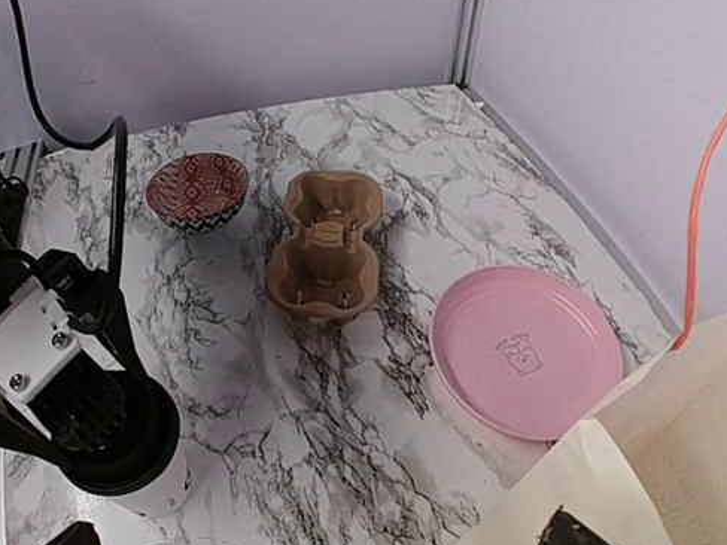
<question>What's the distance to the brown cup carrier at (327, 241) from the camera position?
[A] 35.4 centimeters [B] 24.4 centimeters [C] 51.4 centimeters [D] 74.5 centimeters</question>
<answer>[C]</answer>
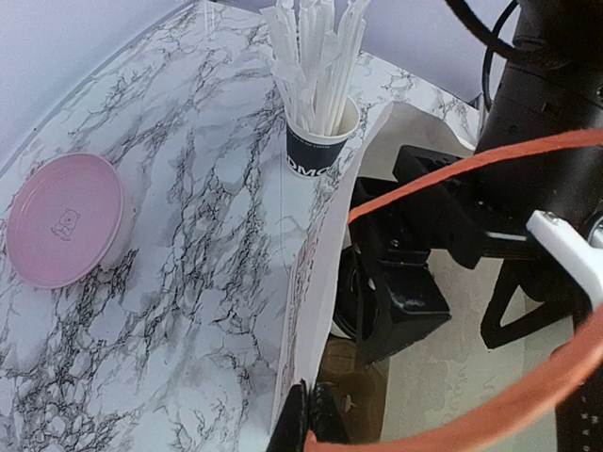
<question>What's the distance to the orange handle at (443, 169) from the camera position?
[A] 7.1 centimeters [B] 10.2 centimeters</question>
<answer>[B]</answer>
